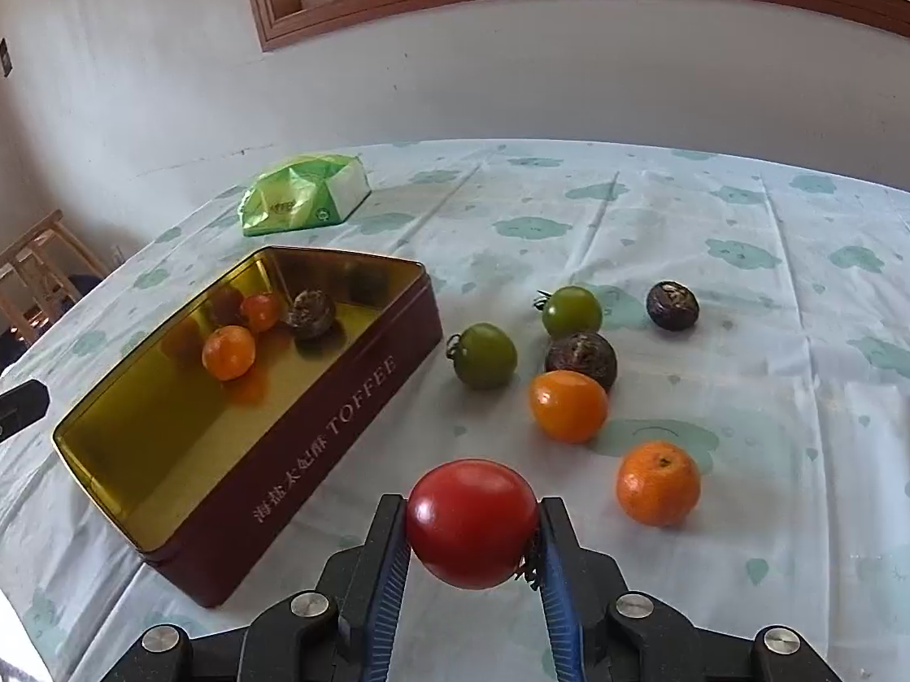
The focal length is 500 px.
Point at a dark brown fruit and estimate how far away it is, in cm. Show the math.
Pixel: (586, 353)
Opposite edges: (550, 345), (617, 367)
Apparent size = √((617 - 550)² + (367 - 345)²) = 71 px
Actual size ≈ 3.9 cm
Depth = focal length × actual size / apparent size = 500 × 3.9 / 71 = 27.5 cm
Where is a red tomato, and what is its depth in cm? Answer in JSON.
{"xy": [473, 514], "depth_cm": 10.4}
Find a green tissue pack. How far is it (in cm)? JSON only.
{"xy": [320, 188], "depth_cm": 48.4}
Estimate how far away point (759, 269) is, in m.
0.344
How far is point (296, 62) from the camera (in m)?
0.915
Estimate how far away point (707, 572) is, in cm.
18.7
